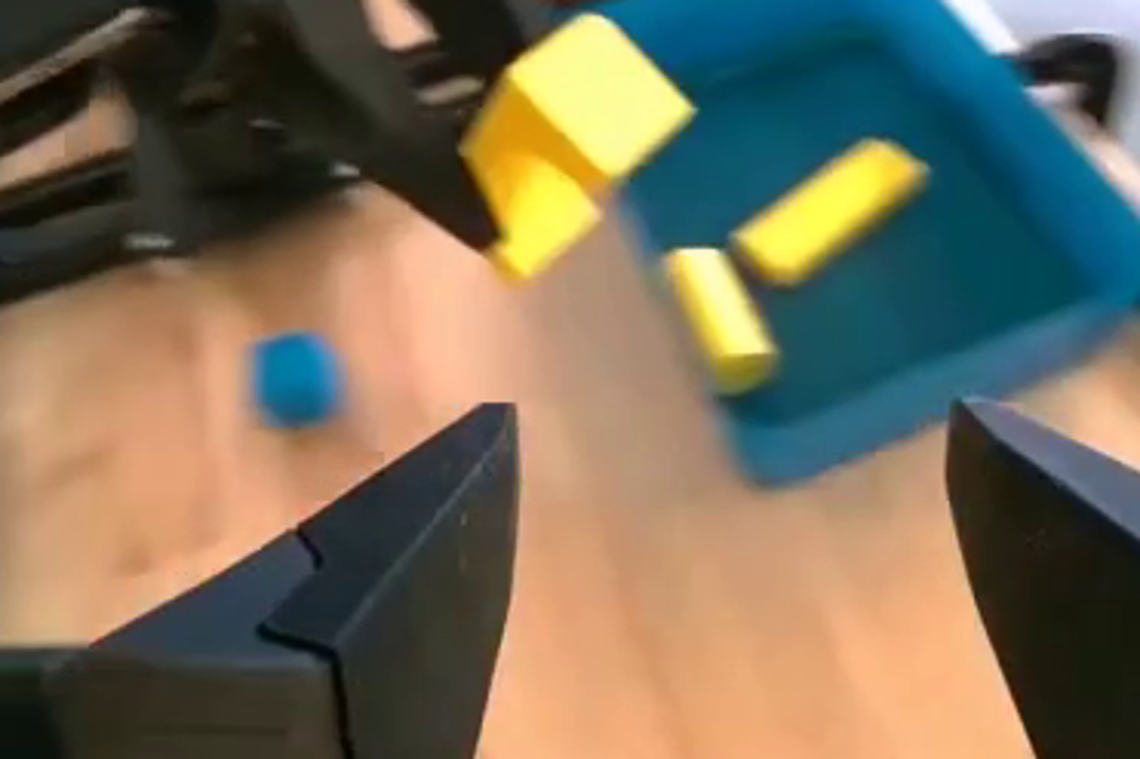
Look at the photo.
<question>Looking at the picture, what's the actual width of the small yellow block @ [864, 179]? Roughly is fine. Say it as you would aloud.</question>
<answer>Four centimetres.</answer>
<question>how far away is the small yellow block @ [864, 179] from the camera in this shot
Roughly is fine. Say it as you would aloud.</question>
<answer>Forty-eight centimetres.</answer>
